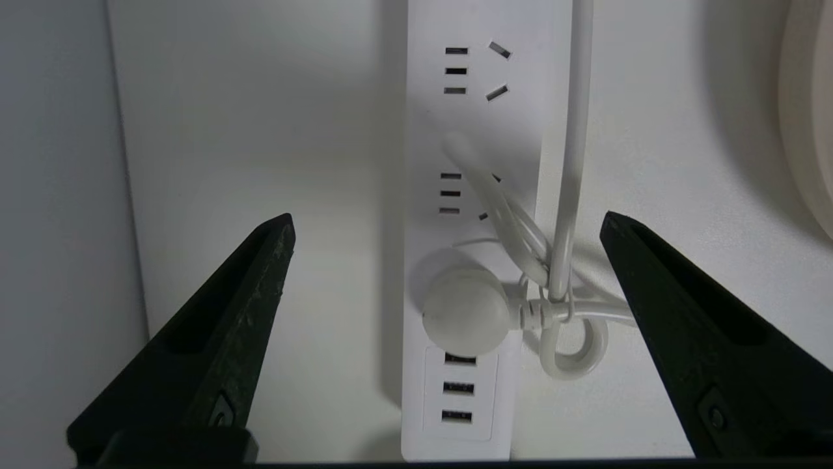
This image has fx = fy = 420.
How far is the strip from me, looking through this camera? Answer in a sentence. As far as I can tell, the strip is 0.147 m from the camera.
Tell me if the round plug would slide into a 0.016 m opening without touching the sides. No.
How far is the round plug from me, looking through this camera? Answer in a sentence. The round plug lies at roughly 0.155 m from the camera.
